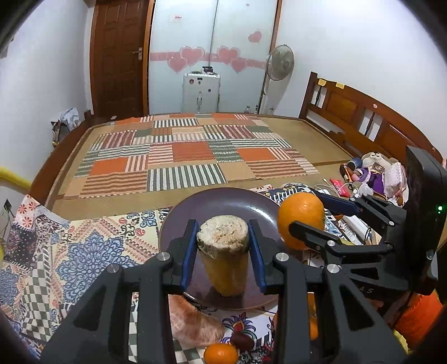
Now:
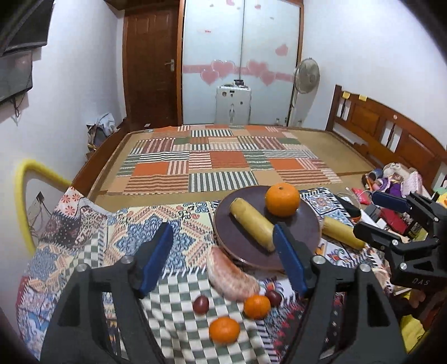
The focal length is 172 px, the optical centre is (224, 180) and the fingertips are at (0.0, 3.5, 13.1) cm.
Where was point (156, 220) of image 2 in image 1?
[96, 238]
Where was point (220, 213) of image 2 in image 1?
[169, 226]
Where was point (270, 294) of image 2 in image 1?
[238, 337]
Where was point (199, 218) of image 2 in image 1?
[144, 234]
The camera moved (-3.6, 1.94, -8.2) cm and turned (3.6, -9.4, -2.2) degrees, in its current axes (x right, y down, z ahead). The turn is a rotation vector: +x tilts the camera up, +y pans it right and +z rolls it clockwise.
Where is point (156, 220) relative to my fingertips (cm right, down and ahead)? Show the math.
In image 1: (96, 238)
Lens distortion: too large to triangulate
Depth ≈ 31.1 cm
Right of the camera ≈ -13.2 cm
Down from the camera ≈ 7.8 cm
From the fingertips = (right, down, depth) − fingertips = (-13.2, 7.8, 31.1) − (0.0, 3.5, 13.1) = (-13.2, 4.3, 18.0) cm
Would the fingertips close on that exact spot? no
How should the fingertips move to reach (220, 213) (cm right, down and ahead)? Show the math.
In image 1: (169, 226)
Lens distortion: too large to triangulate
Depth ≈ 30.3 cm
Right of the camera = (x − centre x) × depth / focal length = (220 − 224) × 30.3 / 172 = -0.7 cm
Down from the camera = (y − centre y) × depth / focal length = (213 − 180) × 30.3 / 172 = 5.8 cm
From the fingertips = (right, down, depth) − fingertips = (-0.7, 5.8, 30.3) − (0.0, 3.5, 13.1) = (-0.7, 2.3, 17.2) cm
Would the fingertips close on that exact spot? no
